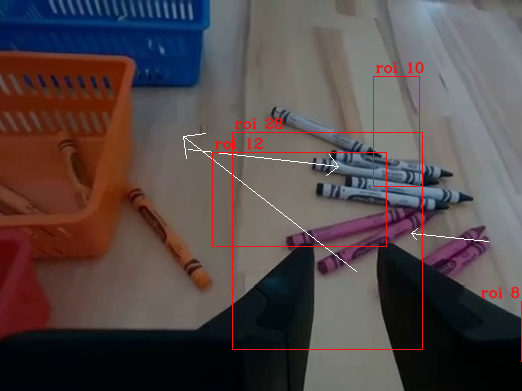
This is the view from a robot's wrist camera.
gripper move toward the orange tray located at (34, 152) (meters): left by 0.187, then up by 0.004, then forward by 0.122
